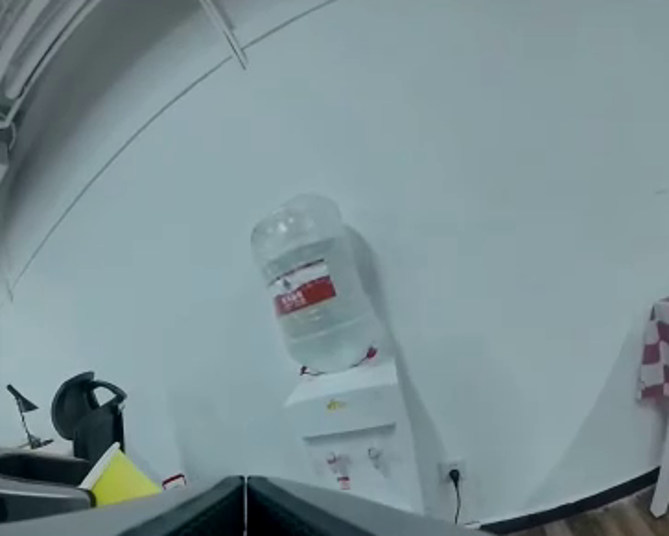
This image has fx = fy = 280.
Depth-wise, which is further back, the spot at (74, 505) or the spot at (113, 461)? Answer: The spot at (113, 461)
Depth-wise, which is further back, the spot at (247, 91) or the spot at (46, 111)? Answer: The spot at (46, 111)
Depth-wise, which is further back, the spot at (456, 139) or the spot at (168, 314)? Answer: The spot at (168, 314)
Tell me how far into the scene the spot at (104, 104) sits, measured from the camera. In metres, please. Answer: 1.136 meters
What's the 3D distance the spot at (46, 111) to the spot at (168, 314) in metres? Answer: 1.889 meters
